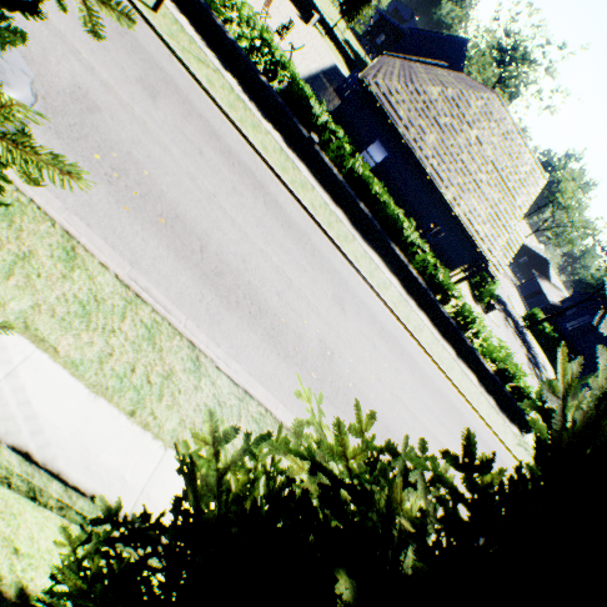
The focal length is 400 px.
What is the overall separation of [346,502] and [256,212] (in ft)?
34.6

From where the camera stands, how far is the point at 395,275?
19.2m

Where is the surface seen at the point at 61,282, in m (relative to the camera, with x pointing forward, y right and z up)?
(6.00, -3.62, 0.30)

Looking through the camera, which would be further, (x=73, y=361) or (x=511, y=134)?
(x=511, y=134)

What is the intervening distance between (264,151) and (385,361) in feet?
27.9

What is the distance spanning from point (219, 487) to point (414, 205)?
2033 cm

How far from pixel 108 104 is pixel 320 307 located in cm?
726

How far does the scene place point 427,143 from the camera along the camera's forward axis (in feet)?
64.0

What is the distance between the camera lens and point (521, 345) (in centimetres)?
4131

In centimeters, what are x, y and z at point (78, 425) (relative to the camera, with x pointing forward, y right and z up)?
(511, -294, -160)

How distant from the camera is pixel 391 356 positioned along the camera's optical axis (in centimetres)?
1426

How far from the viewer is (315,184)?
17.0 metres

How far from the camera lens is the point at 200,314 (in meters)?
8.04

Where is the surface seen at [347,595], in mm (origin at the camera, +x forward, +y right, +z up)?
(1972, 229, -1508)

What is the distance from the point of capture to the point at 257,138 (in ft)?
48.3

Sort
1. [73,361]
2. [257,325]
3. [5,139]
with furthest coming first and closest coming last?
[257,325] → [73,361] → [5,139]

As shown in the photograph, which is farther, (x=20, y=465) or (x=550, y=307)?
(x=550, y=307)

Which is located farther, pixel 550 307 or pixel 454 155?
pixel 550 307

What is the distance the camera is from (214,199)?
1060 cm

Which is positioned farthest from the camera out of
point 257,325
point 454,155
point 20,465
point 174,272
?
point 454,155

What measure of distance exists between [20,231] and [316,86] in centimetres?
2532

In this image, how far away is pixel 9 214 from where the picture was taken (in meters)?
5.94

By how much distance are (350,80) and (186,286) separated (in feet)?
91.2
